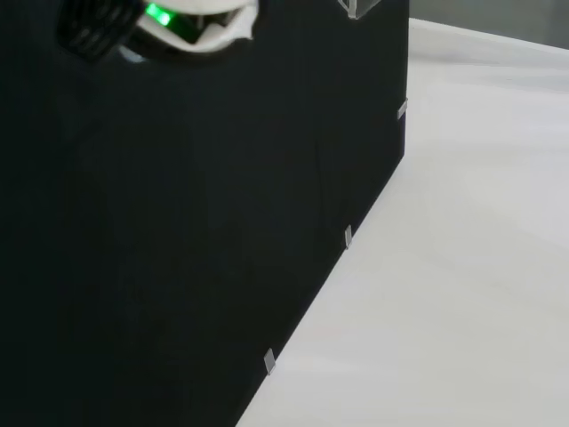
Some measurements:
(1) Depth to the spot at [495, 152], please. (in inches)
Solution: 41.9 in
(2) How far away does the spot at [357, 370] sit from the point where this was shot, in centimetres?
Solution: 76.9 cm
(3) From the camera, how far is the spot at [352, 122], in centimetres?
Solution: 80.9 cm
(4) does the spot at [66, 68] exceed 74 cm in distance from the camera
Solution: no
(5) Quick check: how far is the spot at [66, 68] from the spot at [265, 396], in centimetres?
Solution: 54.2 cm
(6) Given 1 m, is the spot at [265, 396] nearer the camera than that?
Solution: yes
